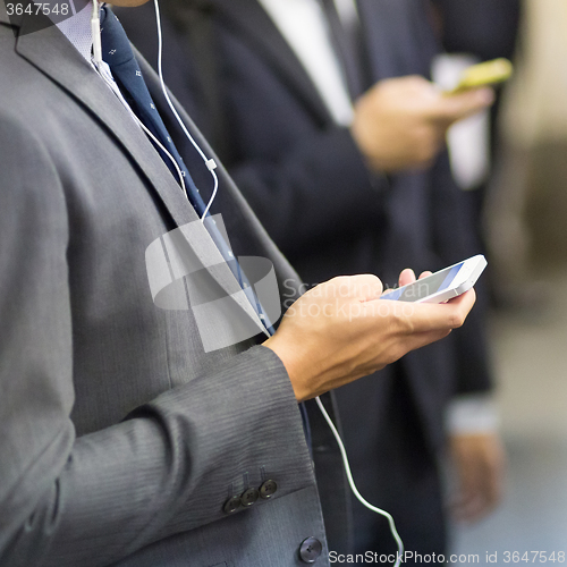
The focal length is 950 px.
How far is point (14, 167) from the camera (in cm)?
65.7
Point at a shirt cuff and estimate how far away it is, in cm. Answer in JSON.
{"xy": [472, 415], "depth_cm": 128.7}
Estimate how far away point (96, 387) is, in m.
0.726
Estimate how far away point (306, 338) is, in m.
0.760
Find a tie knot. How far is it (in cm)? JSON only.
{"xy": [113, 40], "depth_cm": 78.7}
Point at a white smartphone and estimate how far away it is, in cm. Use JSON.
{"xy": [441, 282], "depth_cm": 78.3}
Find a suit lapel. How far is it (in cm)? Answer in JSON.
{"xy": [129, 137], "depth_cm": 73.1}
